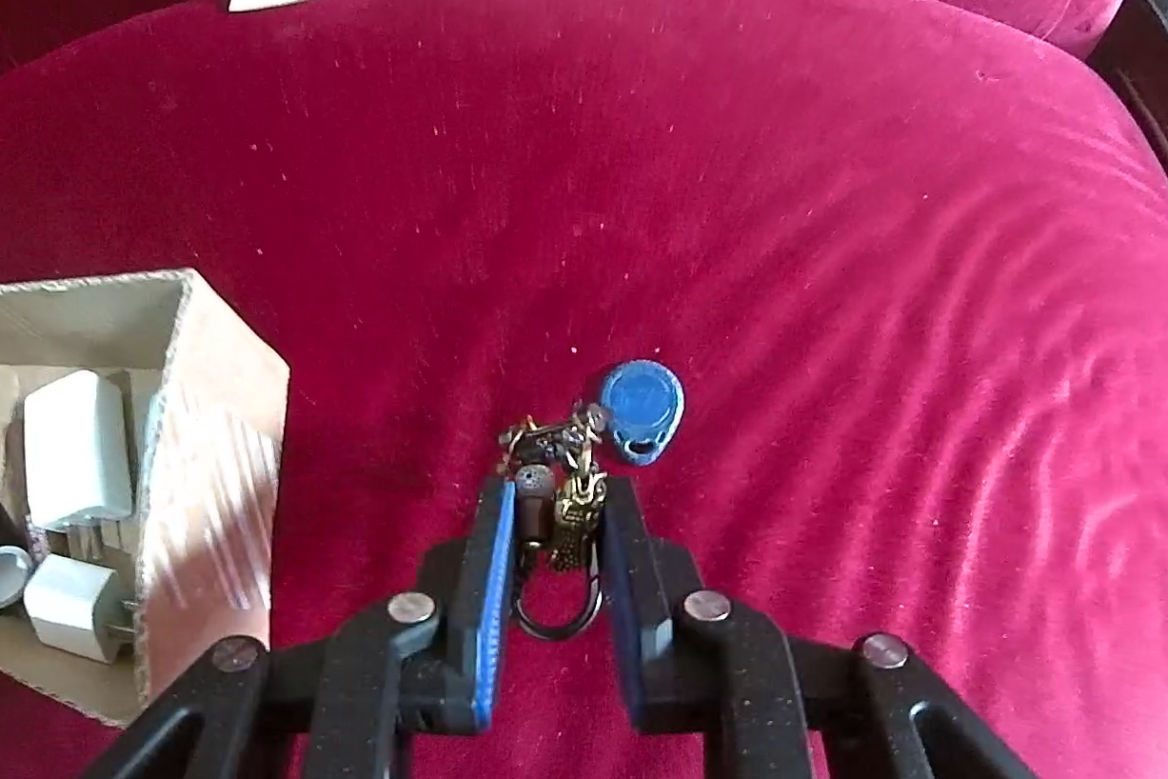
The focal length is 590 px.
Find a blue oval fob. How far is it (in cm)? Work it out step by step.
Position in the image: (643, 412)
Edge pixels: (627, 362), (660, 453)
Apparent span = sqrt((660 - 627)^2 + (453 - 362)^2) = 97 px
Real span: about 3.1 cm
Distance = focal length * real span / apparent span = 590 * 3.1 / 97 = 18.9 cm
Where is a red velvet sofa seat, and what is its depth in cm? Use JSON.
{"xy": [855, 255], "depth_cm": 20.8}
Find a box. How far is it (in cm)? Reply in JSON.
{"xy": [212, 446], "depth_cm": 13.2}
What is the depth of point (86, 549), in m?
0.153
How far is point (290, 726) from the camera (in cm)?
6.1
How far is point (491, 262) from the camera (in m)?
0.205
